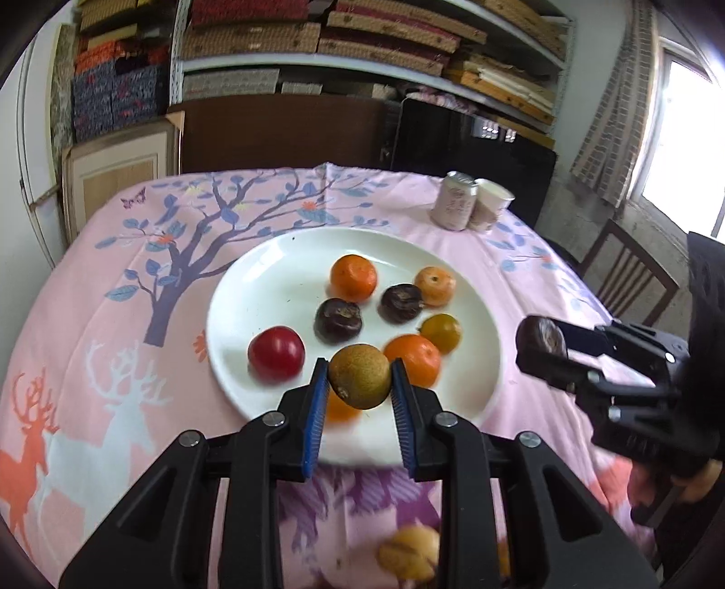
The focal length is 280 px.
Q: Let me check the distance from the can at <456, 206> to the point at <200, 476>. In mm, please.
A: 459 millimeters or so.
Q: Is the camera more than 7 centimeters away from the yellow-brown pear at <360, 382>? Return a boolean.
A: True
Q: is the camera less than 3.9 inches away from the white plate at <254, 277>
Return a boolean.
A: False
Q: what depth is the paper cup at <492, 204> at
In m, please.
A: About 0.415 meters.
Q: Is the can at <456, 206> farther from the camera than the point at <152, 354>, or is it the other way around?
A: My answer is the can at <456, 206>.
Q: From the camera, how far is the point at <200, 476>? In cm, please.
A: Approximately 5.4 centimeters.
